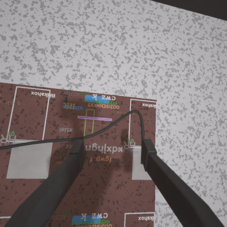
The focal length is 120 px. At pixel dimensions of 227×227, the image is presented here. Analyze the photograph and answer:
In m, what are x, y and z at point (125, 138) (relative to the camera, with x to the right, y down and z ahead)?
(0.021, 0.043, 0.215)

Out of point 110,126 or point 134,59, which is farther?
point 134,59

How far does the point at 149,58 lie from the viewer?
9.60 inches

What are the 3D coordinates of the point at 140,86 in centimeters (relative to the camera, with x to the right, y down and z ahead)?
(5.1, -5.0, 23.3)

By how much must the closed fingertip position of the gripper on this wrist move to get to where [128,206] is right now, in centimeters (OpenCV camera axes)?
(2.4, 11.0, 6.0)

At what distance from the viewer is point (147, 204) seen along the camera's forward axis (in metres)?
0.21

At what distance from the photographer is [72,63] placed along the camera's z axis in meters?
0.22

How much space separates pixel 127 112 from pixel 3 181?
21.4 cm

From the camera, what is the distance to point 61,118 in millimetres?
203

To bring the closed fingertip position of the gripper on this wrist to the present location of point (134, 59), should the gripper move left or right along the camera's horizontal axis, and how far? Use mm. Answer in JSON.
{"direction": "right", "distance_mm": 41}

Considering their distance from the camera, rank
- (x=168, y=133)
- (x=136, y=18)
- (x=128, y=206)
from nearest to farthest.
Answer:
(x=128, y=206)
(x=168, y=133)
(x=136, y=18)

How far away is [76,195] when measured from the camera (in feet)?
0.63

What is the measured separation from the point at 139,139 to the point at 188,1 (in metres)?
1.47

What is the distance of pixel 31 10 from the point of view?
21.9 cm

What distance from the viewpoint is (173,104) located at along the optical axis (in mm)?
239

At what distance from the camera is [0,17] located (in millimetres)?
209

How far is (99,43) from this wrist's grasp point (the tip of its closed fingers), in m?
0.19

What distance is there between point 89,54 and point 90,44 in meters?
0.02

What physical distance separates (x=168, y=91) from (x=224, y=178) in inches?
7.73

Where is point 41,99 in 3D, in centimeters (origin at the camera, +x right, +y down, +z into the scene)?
(-11.7, -2.3, 20.2)

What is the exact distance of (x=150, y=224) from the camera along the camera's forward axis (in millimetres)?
203

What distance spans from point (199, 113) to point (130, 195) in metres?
0.20

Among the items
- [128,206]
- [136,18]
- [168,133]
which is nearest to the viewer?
[128,206]

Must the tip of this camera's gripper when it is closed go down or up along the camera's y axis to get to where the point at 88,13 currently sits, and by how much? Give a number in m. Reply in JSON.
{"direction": "up", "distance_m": 0.229}

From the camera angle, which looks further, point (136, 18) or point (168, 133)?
point (136, 18)

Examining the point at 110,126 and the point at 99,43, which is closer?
the point at 110,126

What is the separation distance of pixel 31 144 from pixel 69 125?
6.1 centimetres
